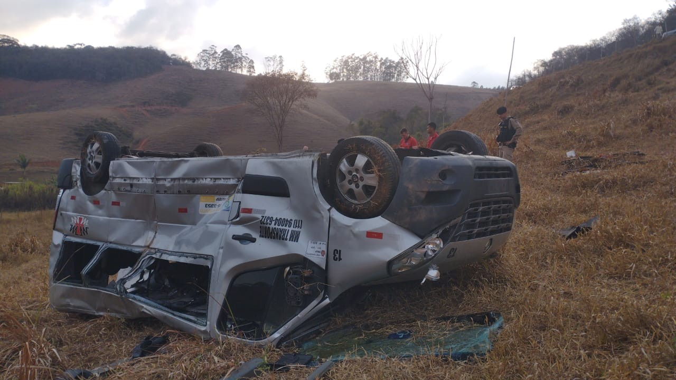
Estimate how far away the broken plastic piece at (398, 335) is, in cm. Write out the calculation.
Edges: (388, 336), (412, 334)
Real size ≈ 17.8 cm
Size in the image = √((412 - 388)² + (336 - 334)²) = 24 px
Focal length ≈ 460 px
Distance = focal length × real size / size in the image = 460 × 17.8 / 24 = 341.2 cm
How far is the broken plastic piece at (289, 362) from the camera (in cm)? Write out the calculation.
Edges: (270, 366), (313, 356)
Real size ≈ 30.4 cm
Size in the image = √((313 - 270)² + (366 - 356)²) = 44 px
Distance = focal length × real size / size in the image = 460 × 30.4 / 44 = 317.8 cm
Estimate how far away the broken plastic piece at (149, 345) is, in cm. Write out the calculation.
Edges: (133, 359), (162, 335)
Real size ≈ 31.3 cm
Size in the image = √((162 - 133)² + (359 - 335)²) = 38 px
Distance = focal length × real size / size in the image = 460 × 31.3 / 38 = 378.9 cm
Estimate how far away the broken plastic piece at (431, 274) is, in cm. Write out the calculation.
Edges: (434, 264), (422, 284)
Real size ≈ 17.0 cm
Size in the image = √((434 - 422)² + (284 - 264)²) = 23 px
Distance = focal length × real size / size in the image = 460 × 17.0 / 23 = 340.0 cm
